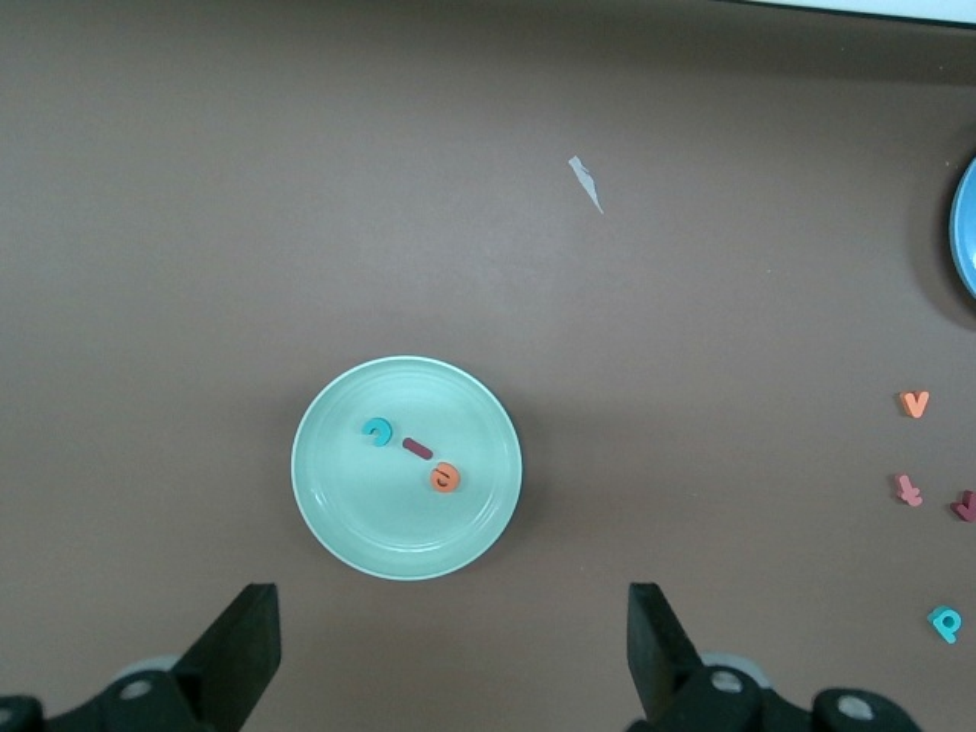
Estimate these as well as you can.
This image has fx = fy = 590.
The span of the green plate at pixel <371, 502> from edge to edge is 20 centimetres.
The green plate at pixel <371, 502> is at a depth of 53 centimetres.
